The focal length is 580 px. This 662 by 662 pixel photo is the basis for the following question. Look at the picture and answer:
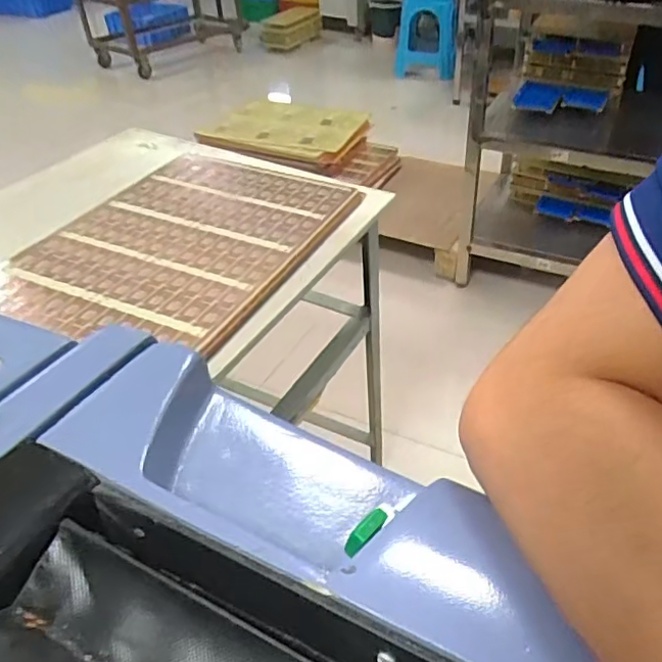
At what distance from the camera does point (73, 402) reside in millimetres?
285

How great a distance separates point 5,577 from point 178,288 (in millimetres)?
469

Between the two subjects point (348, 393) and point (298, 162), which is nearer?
point (348, 393)

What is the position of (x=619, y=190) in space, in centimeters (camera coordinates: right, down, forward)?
(89.5, -43.7, 167.7)

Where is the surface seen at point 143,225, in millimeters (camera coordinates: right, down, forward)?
(-235, -137, 781)

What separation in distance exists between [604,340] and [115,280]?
606mm

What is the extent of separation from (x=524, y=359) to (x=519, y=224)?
1672 mm

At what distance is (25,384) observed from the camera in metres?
0.292

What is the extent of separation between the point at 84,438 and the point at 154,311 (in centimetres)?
39.4

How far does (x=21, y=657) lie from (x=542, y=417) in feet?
0.643

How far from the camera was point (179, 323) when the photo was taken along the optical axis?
63.1 centimetres

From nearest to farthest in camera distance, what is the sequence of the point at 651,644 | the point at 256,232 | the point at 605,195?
the point at 651,644, the point at 256,232, the point at 605,195

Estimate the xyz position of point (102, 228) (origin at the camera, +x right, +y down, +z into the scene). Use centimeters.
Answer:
(-28.3, -13.2, 77.8)

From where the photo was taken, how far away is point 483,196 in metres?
2.003

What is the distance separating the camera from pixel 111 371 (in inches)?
11.66

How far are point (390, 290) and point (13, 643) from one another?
1.571 metres

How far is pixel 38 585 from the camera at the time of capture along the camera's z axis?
234 millimetres

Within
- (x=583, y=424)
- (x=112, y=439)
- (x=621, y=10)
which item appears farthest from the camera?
(x=621, y=10)

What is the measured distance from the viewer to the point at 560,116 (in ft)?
5.022

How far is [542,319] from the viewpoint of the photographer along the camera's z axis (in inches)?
8.76

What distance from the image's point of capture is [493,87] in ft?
7.429

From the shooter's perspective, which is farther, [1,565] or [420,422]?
[420,422]

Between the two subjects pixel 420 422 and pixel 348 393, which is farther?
pixel 420 422
